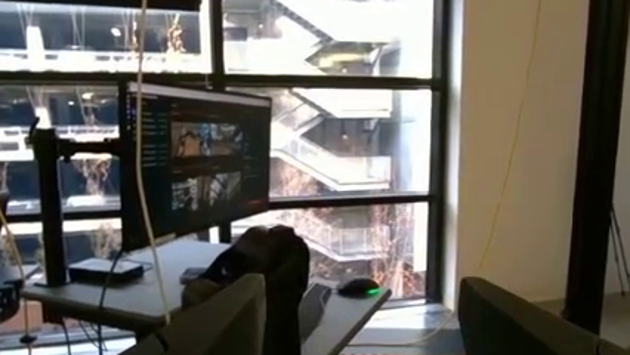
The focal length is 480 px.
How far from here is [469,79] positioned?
323.5cm

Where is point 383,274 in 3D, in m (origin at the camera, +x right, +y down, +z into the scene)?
(0.518, 0.733, 3.566)

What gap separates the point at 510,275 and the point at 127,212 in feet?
10.115

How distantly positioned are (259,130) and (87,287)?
652 millimetres

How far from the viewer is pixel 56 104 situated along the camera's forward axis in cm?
284.5

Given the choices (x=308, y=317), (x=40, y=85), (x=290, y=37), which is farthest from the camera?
(x=290, y=37)

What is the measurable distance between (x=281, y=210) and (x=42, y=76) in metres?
1.662

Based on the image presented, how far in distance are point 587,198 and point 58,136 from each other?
1.123 metres

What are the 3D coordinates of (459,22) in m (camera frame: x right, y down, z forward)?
(0.952, -1.014, 3.226)

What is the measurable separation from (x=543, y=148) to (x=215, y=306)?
3.644 metres

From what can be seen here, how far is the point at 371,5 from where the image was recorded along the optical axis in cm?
336.5

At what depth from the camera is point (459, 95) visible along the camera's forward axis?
3.240 metres

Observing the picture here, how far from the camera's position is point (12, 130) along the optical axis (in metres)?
2.800

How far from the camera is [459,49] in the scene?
3228 millimetres

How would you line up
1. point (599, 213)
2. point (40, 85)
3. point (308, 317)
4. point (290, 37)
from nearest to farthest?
point (599, 213) → point (308, 317) → point (40, 85) → point (290, 37)

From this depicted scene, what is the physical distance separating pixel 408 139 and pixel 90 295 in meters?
2.783

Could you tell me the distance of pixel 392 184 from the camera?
11.615 feet

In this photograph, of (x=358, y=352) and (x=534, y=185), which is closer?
(x=358, y=352)

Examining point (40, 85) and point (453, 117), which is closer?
point (40, 85)

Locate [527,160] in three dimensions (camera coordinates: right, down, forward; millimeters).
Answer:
(1479, -115, 3335)

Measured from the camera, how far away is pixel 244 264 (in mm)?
499

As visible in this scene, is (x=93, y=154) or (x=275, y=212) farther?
(x=275, y=212)

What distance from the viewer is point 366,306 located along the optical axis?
1233 millimetres
